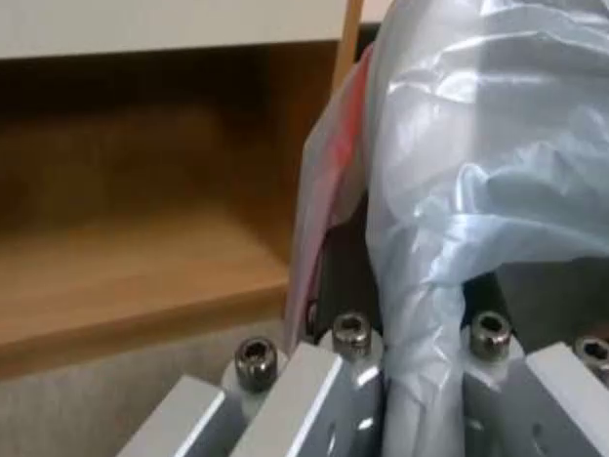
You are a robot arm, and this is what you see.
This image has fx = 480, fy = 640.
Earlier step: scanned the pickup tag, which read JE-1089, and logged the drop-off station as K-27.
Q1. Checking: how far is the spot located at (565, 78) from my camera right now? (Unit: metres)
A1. 0.13 meters.

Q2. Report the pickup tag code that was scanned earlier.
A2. The scanned pickup tag code was JE-1089.

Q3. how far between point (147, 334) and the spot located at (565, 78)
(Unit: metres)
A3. 0.41 meters.

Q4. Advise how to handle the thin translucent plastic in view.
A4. Grip gently to avoid tearing it.

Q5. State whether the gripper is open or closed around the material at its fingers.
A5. The gripper looks closed on the twisted plastic.

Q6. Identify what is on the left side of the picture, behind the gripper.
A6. It is an open wooden shelf or cabinet compartment.

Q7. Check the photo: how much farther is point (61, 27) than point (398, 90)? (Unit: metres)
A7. 0.10 meters.

